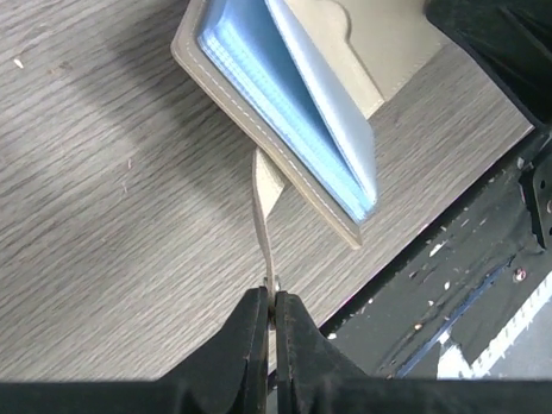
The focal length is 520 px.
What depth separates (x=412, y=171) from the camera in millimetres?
290

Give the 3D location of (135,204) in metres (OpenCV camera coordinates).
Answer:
(-0.055, -0.001, 0.201)

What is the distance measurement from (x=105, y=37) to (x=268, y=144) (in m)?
0.072

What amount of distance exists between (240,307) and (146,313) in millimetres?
94

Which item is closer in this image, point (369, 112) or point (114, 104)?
point (114, 104)

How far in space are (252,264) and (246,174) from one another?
0.042 meters

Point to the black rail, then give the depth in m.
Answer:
[489, 275], 0.347 m

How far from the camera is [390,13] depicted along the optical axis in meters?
0.242

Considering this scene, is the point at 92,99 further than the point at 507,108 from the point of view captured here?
No

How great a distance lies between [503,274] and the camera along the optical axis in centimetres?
35.4

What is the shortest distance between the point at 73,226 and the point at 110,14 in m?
0.077

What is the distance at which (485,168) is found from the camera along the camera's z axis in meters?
0.329

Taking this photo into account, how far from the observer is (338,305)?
0.893 ft

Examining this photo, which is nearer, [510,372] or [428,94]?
[428,94]

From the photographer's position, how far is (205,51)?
0.496 ft

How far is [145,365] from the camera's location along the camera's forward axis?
21.2 centimetres

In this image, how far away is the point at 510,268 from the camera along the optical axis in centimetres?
35.8

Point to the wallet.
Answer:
(296,95)

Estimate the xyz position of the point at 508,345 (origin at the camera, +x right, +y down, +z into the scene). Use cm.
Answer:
(17.3, 10.3, 37.3)
